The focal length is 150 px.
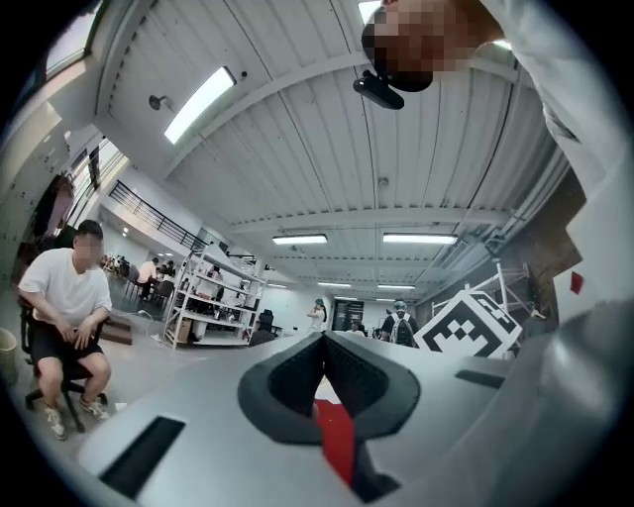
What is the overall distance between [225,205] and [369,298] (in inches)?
205.13

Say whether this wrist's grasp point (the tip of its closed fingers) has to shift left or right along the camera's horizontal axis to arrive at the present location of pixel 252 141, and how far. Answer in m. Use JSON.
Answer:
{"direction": "left", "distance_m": 0.841}

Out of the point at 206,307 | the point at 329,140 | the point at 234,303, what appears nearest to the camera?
the point at 329,140

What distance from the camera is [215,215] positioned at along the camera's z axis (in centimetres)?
304.2

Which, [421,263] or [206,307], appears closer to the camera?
[206,307]

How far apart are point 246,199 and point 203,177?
34.33 inches

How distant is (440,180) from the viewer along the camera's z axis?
1495 mm

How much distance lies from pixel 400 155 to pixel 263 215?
2601mm

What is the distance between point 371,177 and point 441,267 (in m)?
2.907

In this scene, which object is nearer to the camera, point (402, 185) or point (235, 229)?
point (402, 185)

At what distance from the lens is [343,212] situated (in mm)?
2403

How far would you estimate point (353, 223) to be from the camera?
2.346 meters

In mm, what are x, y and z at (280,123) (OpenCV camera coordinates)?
(-421, -1427, 1250)

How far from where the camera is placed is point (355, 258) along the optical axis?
161.38 inches

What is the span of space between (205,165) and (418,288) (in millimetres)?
6358

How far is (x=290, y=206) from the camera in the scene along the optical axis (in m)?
2.535

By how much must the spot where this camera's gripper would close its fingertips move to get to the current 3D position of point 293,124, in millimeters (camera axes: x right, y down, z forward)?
(-289, -1457, 1149)

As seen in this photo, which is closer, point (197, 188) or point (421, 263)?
point (197, 188)

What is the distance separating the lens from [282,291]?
5.596 m

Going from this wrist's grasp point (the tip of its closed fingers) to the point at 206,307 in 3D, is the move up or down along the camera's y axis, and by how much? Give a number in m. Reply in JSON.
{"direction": "down", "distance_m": 1.152}

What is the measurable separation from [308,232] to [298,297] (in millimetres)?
3012

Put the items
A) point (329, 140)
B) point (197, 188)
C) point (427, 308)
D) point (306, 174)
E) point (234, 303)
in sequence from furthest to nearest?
point (427, 308) → point (234, 303) → point (197, 188) → point (306, 174) → point (329, 140)

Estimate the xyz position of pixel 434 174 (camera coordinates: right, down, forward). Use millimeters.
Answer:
(1422, -1024, 1454)

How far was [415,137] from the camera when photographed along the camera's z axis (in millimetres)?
1140

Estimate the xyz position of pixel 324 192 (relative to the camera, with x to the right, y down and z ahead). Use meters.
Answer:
(0.061, -0.955, 2.115)

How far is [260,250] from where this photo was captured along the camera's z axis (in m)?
4.393

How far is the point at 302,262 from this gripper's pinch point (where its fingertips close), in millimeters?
4654
